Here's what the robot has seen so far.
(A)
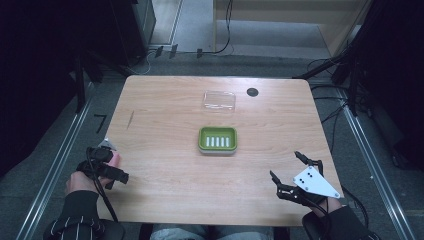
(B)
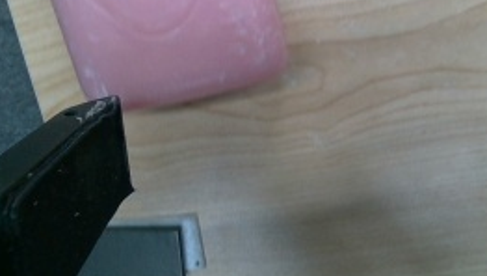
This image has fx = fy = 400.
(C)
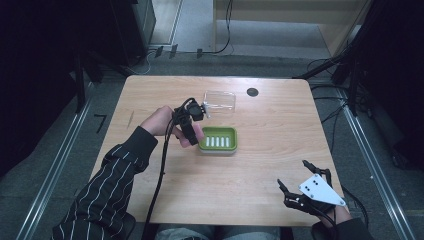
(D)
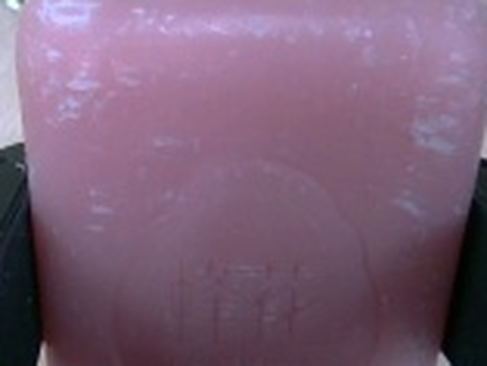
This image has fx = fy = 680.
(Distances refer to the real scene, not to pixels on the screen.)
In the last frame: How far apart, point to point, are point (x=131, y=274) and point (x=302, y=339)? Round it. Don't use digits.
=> two centimetres
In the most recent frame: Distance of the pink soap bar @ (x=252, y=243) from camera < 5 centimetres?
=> no
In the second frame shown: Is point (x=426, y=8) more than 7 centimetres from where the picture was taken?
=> yes
